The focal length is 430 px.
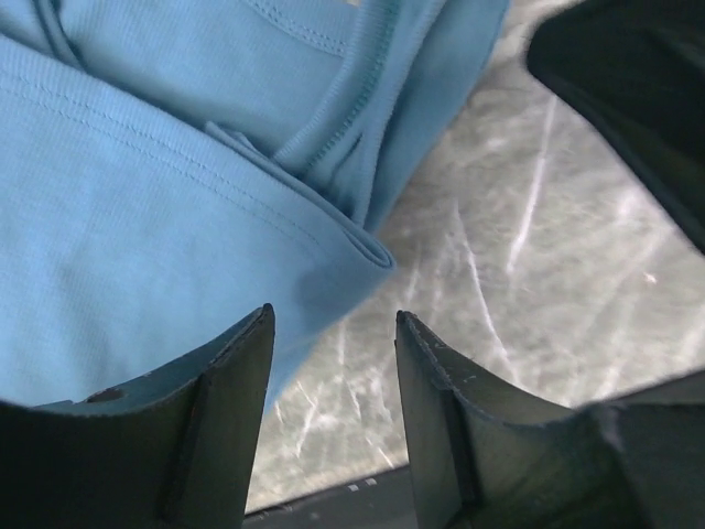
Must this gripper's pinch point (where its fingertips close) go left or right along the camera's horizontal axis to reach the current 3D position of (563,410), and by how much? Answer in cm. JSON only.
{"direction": "right", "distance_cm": 4.3}

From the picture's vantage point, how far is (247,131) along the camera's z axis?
0.174m

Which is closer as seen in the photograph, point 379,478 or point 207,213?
point 207,213

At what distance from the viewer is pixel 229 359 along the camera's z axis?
0.097 metres

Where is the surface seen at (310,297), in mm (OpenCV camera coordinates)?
(-17, 13, 185)

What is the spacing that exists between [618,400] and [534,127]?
7.06 inches

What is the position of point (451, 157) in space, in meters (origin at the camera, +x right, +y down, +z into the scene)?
(0.045, -0.050, 0.194)

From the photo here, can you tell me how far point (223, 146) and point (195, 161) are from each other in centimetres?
1.1

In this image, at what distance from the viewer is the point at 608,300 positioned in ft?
0.768

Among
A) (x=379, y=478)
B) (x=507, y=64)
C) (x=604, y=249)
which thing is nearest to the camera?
(x=507, y=64)

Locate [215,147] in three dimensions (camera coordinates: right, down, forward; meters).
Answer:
(-0.048, -0.043, 0.153)

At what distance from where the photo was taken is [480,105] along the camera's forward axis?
188 millimetres

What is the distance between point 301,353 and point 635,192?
185 millimetres

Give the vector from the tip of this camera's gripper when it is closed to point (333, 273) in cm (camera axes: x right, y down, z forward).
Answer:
(-0.1, -1.5, 2.8)

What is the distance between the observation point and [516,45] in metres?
0.180

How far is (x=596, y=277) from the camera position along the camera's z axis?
227 mm

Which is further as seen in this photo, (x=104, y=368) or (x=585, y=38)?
(x=104, y=368)

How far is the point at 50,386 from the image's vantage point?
0.578 ft

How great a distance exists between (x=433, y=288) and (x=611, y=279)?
99 mm

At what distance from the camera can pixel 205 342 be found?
19.2 cm

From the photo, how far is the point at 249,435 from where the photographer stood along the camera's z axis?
0.387 feet

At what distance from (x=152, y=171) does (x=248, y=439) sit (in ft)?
0.328

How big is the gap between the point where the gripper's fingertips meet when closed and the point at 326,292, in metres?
0.035

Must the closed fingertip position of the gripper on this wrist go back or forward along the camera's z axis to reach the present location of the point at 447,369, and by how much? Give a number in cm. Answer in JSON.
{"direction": "back", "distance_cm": 5.7}

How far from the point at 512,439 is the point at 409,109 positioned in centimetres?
15.3

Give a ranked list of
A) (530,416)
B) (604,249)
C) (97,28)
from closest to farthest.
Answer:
(530,416) → (97,28) → (604,249)

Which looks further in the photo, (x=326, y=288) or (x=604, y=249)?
(x=604, y=249)
